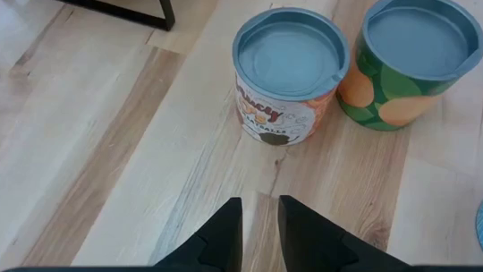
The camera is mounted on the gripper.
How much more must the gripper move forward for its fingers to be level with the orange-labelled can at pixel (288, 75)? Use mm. 73 mm
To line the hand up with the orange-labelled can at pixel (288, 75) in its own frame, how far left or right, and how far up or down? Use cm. 2.1 cm right / 4.4 cm up
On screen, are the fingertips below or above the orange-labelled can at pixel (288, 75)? below
